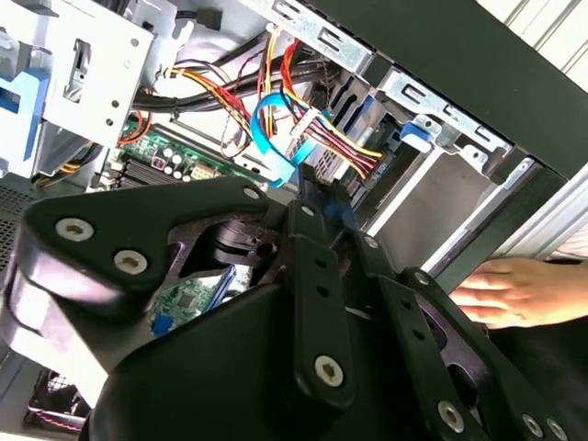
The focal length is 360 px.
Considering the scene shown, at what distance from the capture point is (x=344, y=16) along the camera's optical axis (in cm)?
14.7

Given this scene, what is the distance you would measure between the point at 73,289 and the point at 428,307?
0.095 m

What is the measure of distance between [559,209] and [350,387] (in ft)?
1.546

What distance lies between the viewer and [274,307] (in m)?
0.084

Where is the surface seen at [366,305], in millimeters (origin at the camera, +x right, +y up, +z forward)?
(20, -24, 101)

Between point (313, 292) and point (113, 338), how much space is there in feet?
0.135

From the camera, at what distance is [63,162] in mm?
209

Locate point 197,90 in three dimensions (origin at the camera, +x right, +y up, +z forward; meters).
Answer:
(-0.084, 0.113, 0.318)

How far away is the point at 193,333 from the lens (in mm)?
68

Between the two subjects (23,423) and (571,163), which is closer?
(571,163)

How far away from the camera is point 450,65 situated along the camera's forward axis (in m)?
0.160

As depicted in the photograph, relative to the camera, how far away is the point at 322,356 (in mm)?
67

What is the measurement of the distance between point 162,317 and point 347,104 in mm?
344

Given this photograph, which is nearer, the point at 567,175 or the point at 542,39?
the point at 567,175

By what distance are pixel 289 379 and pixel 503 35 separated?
0.168 m

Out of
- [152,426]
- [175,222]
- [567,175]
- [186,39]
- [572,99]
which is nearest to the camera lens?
[152,426]

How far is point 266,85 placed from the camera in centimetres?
25.3

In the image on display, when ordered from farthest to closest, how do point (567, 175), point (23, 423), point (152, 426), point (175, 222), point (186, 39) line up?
1. point (23, 423)
2. point (186, 39)
3. point (567, 175)
4. point (175, 222)
5. point (152, 426)

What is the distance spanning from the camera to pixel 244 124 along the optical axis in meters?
0.261

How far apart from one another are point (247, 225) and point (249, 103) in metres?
0.194

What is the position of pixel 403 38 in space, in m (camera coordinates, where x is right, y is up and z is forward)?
(0.047, 0.077, 0.153)

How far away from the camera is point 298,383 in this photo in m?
0.061

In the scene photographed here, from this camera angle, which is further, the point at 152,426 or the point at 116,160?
the point at 116,160
